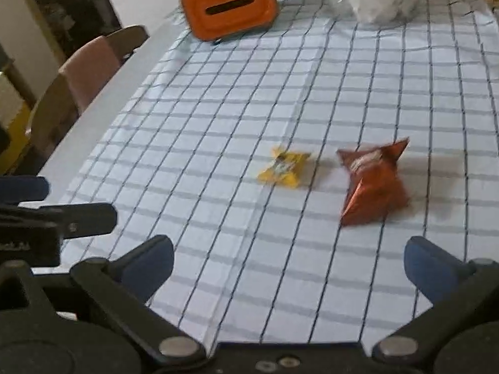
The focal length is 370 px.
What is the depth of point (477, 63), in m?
0.548
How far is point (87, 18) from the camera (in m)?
3.036
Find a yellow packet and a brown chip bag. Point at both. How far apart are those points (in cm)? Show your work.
Yellow packet: at (286, 167), depth ≈ 45.7 cm
Brown chip bag: at (377, 192), depth ≈ 38.5 cm
Difference across the image ≈ 10.0 cm
Depth difference = 45.7 - 38.5 = 7.2 cm
Straight-line distance = √(difference across the image² + depth difference²) = √(10.0² + 7.2²) = 12.3 cm
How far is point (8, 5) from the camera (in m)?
1.594
